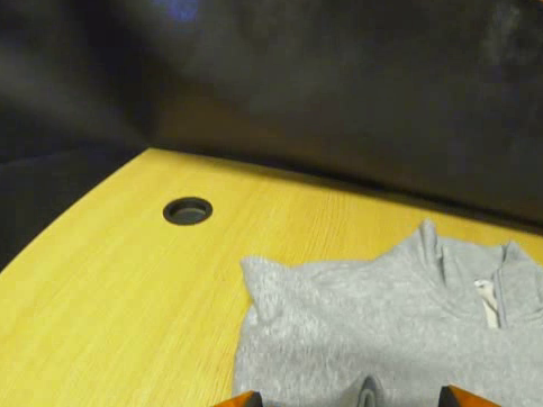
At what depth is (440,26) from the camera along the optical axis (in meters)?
0.28

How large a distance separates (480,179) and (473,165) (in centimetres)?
2.2

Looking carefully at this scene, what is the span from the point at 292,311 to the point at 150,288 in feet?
0.38

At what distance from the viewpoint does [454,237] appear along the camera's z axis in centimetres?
34.3

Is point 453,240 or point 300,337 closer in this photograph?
point 300,337

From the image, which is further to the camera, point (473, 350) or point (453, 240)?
point (453, 240)

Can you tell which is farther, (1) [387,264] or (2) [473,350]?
(1) [387,264]

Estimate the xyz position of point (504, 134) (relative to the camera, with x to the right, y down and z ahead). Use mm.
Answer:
(241, -93, 321)

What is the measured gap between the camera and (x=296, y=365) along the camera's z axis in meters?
0.20

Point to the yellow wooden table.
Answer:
[88,338]

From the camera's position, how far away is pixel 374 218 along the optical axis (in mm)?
366

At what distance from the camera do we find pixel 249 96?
1.253ft

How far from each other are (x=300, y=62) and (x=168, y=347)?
31.3cm

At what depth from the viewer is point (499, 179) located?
0.35m

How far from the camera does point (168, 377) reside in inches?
7.76

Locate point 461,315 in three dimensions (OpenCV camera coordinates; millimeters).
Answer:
(141, 95, 232)

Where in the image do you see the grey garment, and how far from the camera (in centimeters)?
[425, 371], 19.1 centimeters

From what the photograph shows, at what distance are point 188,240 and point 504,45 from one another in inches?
14.53

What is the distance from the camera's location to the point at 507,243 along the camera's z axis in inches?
12.40
